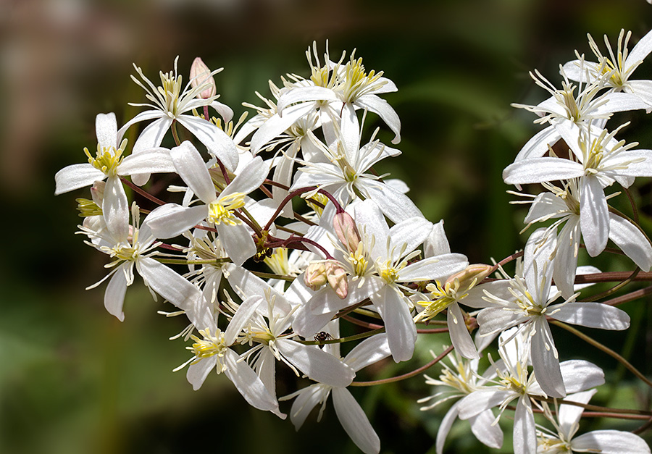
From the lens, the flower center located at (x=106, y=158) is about eleven inches away.
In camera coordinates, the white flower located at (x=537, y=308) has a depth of eleven inches.
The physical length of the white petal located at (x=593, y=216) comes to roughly one inch.
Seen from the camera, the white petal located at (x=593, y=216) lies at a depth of ten inches.
